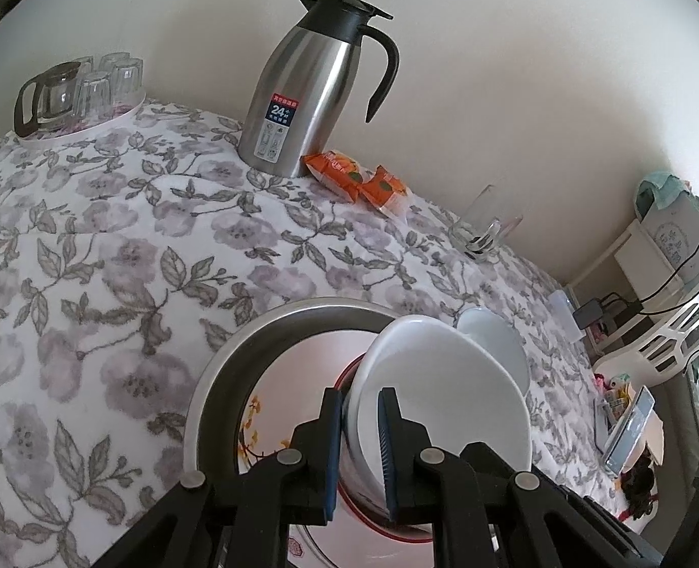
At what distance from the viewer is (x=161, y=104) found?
0.439 m

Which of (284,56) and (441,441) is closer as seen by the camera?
(441,441)

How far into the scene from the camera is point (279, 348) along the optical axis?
190 millimetres

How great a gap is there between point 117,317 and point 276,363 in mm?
151

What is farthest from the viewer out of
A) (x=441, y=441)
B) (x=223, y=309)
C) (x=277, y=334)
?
(x=223, y=309)

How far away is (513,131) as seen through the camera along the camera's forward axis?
19.01 inches

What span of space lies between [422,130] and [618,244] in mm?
554

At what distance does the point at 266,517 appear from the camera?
0.052 m

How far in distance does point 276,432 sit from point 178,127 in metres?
0.483

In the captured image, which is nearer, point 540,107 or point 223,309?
point 223,309

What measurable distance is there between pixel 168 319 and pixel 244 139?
287mm

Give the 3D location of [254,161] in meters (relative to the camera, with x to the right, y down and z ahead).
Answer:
(-0.133, -0.174, 0.400)

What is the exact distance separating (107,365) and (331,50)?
15.78 inches

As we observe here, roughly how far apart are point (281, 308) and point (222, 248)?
132 mm

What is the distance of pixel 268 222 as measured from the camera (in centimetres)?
34.6

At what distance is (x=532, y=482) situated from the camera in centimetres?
5.7

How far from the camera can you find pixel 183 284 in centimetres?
25.2

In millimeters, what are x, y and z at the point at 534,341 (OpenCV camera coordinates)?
(301, 87, 436)

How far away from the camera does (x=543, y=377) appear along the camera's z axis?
376 mm

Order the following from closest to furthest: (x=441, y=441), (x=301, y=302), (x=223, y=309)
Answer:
1. (x=441, y=441)
2. (x=301, y=302)
3. (x=223, y=309)

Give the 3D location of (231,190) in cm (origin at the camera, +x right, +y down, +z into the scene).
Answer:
(-14.3, -11.6, 35.1)

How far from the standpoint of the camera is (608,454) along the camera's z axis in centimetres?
32.1

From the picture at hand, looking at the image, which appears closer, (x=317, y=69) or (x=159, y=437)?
(x=159, y=437)
